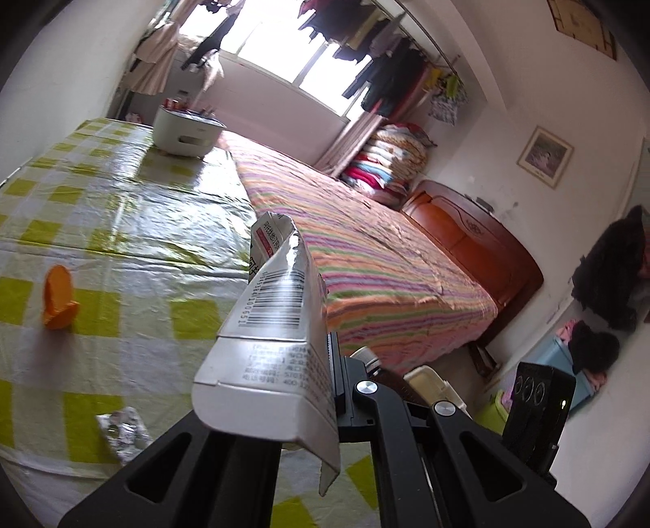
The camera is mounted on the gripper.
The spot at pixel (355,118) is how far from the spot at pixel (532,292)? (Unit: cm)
279.2

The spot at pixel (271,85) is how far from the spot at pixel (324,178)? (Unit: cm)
160.0

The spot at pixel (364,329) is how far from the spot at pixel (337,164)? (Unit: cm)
280.9

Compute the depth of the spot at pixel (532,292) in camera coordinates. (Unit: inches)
64.2

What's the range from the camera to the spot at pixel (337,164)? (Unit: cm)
287.5

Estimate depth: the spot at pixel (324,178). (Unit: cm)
156.6

